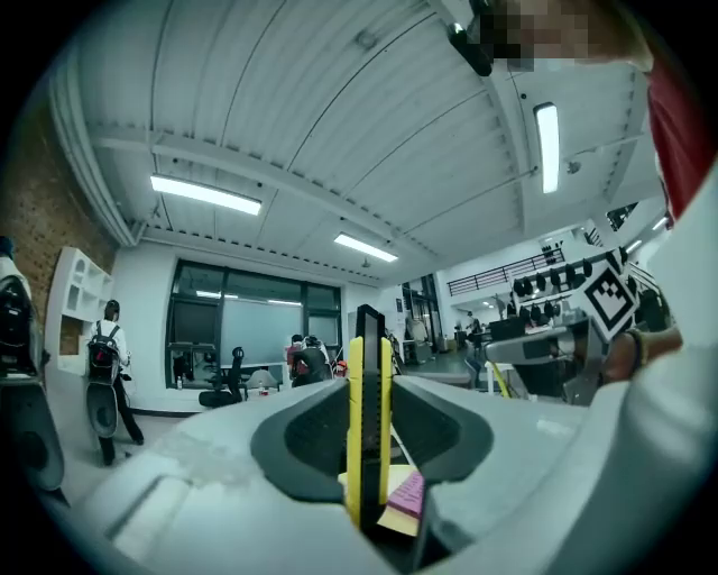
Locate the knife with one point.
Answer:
(369, 416)

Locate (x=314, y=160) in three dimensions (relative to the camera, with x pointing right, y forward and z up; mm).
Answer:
(-480, 1382, 1303)

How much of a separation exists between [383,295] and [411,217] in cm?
286.2

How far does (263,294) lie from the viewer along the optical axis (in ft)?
10.20

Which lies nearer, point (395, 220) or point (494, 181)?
point (494, 181)

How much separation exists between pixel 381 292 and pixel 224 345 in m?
3.99

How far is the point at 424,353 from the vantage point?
4.93 m

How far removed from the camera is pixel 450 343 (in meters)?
5.39

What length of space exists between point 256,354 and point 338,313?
204.7 cm

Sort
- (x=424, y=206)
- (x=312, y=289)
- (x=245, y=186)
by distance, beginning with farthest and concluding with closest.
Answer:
(x=312, y=289) → (x=424, y=206) → (x=245, y=186)

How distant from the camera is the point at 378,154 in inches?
54.21

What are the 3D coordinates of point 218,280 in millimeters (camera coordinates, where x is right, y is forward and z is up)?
(-2691, 2570, 226)

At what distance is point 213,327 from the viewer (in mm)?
2333

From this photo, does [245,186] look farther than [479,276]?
No

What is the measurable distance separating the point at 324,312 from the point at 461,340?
4862 mm

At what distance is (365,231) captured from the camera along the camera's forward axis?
264.7cm

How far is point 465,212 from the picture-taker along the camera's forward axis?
7.241 ft

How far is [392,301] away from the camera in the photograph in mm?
5135
